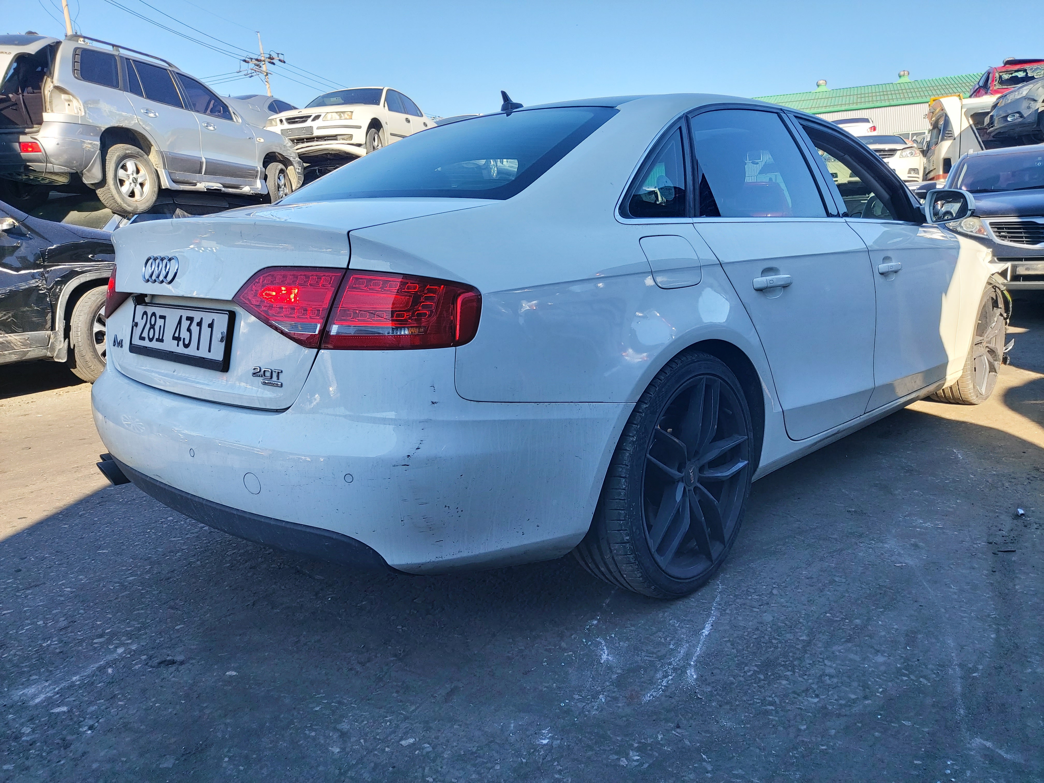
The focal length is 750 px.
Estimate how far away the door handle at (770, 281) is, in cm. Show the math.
Edge pixels: (752, 284), (792, 279)
Actual span ≈ 10.7 cm
Apparent span = √((792 - 752)² + (284 - 279)²) = 40 px
Distance = focal length × actual span / apparent span = 750 × 10.7 / 40 = 200.6 cm
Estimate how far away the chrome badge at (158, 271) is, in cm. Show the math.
Edge pixels: (143, 269), (178, 269)
Actual span ≈ 8.1 cm
Apparent span = 178 - 143 = 35 px
Distance = focal length × actual span / apparent span = 750 × 8.1 / 35 = 173.6 cm
